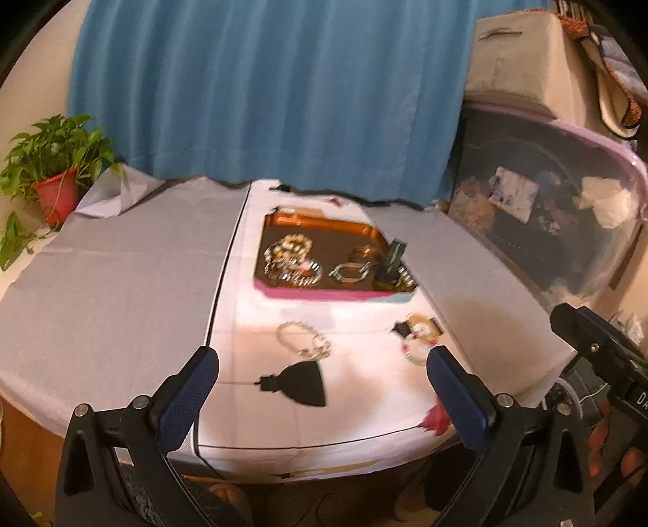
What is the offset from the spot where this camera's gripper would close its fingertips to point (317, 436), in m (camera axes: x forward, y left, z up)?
(0.056, 0.004, -0.107)

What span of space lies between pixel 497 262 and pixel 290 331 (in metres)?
0.579

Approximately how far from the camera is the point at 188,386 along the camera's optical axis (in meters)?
0.073

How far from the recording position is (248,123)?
1.825 ft

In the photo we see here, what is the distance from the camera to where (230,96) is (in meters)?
0.501

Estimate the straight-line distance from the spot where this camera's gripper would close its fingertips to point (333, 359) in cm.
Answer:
14.3

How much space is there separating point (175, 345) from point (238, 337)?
75mm

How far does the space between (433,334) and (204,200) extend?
59.5cm

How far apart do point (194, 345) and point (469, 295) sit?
45.1cm

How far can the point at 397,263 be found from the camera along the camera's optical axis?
0.375 m

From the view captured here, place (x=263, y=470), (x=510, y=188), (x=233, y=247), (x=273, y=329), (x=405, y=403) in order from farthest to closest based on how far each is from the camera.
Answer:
1. (x=510, y=188)
2. (x=233, y=247)
3. (x=273, y=329)
4. (x=405, y=403)
5. (x=263, y=470)

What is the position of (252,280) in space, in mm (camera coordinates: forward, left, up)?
(335, 95, -8)

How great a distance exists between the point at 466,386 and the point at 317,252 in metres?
0.388

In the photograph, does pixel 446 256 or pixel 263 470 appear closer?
pixel 263 470

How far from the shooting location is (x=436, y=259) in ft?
1.671

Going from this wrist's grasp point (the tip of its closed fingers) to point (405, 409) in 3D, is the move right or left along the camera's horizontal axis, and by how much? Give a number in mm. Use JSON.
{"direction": "right", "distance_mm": 85}

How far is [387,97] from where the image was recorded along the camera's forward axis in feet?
1.684

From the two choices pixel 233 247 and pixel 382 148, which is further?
pixel 382 148

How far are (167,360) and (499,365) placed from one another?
1.401ft

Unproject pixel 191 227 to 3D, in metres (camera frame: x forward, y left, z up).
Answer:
(0.449, 0.264, 0.097)

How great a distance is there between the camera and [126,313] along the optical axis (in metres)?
0.246

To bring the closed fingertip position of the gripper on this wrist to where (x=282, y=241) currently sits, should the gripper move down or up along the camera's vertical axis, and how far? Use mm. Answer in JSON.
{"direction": "up", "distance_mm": 91}

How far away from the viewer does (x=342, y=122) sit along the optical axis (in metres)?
0.577

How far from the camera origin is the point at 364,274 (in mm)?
403

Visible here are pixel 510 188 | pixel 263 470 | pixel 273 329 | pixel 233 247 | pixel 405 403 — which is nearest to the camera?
pixel 263 470

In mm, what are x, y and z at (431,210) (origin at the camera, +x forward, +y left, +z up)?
(819, -395, 233)
